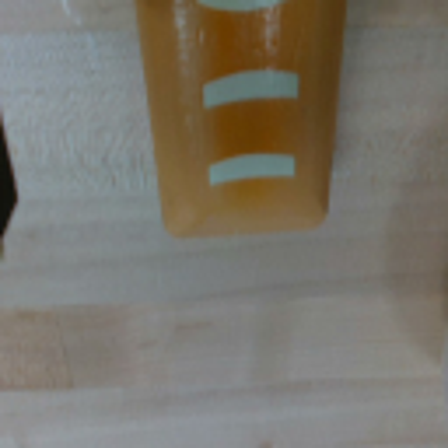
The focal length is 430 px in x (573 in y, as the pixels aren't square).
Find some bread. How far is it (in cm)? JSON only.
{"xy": [243, 113], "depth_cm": 9.1}
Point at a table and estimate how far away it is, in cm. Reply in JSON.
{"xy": [229, 334], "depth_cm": 15.9}
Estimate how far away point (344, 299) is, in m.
0.153
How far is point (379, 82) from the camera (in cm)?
11.7
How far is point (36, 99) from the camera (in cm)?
11.7
